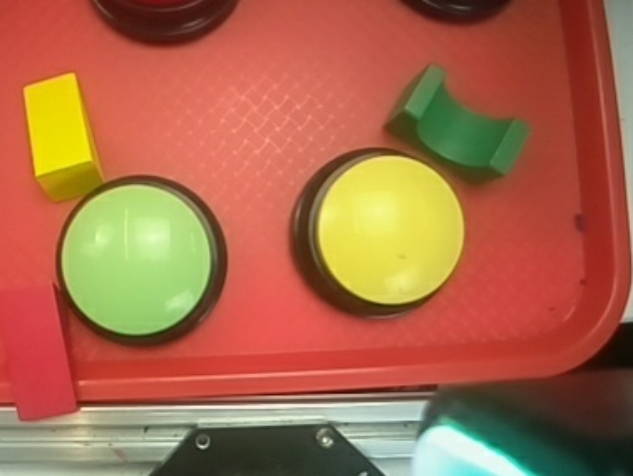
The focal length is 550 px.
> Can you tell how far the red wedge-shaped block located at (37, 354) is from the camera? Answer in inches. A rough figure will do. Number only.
10
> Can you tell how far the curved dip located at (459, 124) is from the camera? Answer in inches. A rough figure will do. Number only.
12
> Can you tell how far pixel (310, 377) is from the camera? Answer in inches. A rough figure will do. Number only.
11
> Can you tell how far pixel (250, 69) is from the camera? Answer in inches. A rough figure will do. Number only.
12
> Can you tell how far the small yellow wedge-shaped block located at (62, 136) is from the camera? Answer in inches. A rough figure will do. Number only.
10
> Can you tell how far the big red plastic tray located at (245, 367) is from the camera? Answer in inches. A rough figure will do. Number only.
11
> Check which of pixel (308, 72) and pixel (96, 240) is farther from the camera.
pixel (308, 72)
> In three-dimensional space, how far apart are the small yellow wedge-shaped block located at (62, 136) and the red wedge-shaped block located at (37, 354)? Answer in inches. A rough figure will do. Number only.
4
